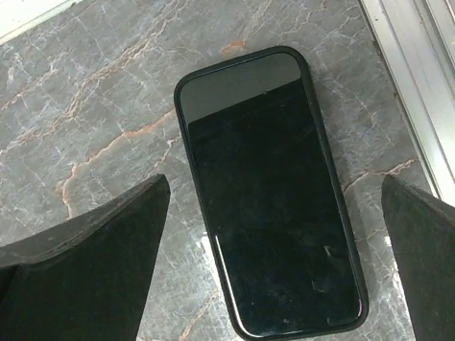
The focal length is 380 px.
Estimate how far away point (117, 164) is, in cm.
22.8
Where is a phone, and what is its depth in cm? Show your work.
Position in the image: (274, 208)
Opposite edges: (234, 60), (307, 336)
Size in pixels = √((307 - 234)² + (336 - 60)²) = 285 px
True size ≈ 15.0 cm
Depth = focal length × true size / size in pixels = 380 × 15.0 / 285 = 20.0 cm
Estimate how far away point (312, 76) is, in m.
0.202
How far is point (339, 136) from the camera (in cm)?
20.0
